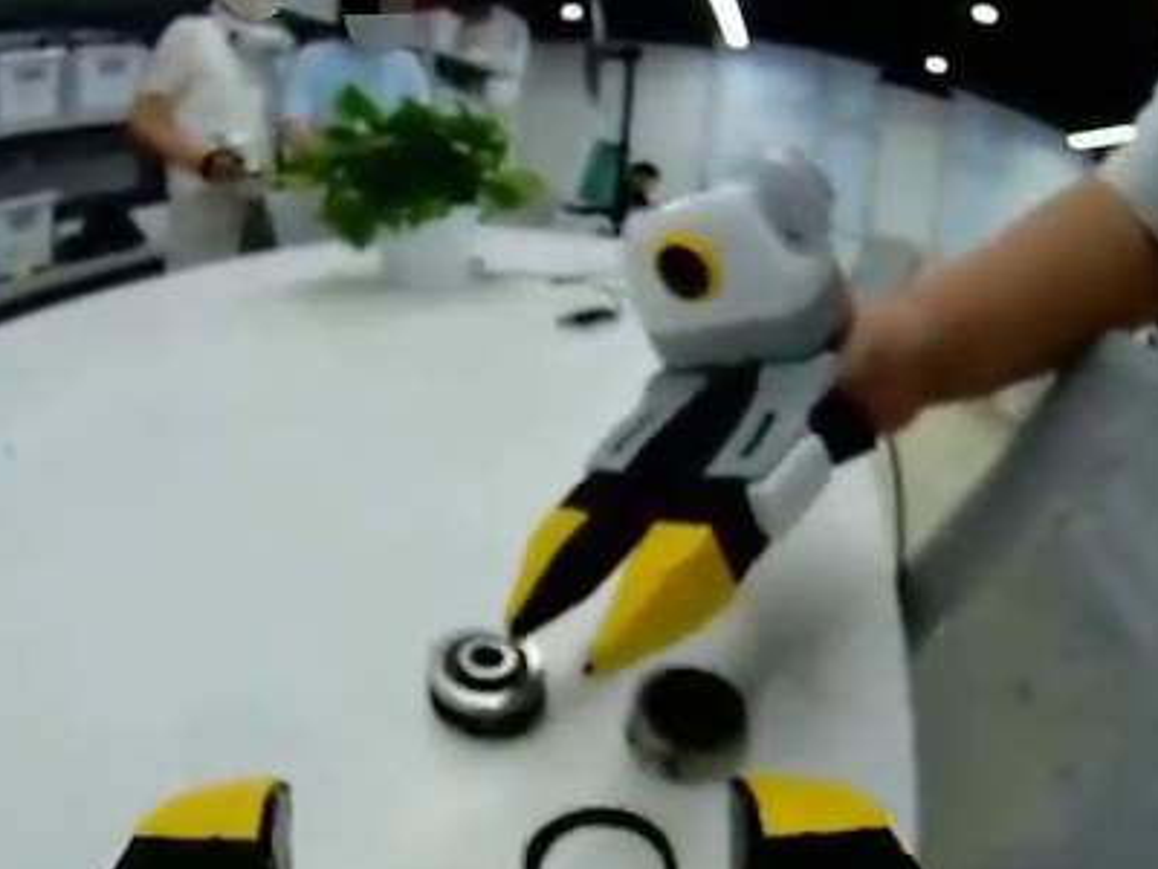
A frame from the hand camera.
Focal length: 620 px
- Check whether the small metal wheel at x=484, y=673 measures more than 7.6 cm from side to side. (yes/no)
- no
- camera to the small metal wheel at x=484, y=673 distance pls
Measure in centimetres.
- 20.5 cm
